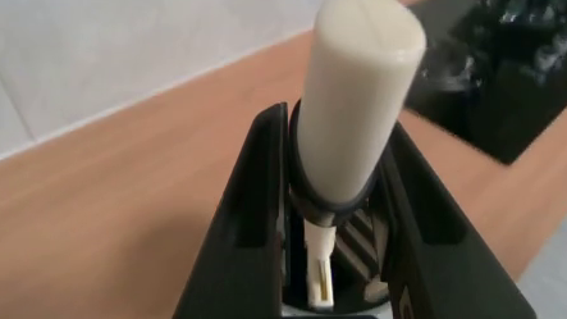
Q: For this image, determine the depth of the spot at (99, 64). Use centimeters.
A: 65.2 cm.
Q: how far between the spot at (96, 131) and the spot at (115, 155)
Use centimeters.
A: 7.1 cm.
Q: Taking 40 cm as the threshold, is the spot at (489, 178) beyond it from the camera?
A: Yes.
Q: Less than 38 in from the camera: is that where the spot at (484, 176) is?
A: Yes.
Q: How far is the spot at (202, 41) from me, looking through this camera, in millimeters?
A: 763 mm.
